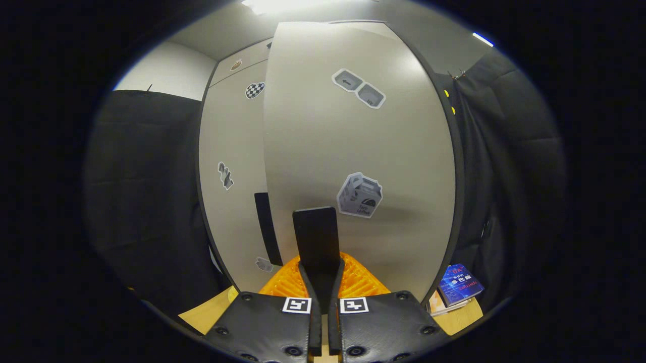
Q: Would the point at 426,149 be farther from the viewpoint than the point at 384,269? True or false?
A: False.
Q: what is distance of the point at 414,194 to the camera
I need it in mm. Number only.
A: 190
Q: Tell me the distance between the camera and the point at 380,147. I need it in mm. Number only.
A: 190
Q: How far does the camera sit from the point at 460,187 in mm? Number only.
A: 176
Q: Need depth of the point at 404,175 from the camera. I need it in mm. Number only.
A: 190
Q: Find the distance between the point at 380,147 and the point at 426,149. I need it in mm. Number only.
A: 66
